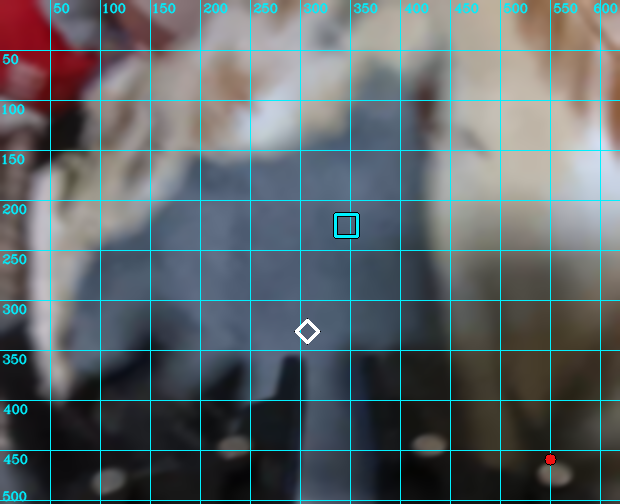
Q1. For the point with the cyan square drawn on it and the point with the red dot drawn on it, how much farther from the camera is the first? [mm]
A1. 92

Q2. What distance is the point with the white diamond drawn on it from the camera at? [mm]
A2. 189

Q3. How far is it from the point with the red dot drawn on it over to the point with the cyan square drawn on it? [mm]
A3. 135

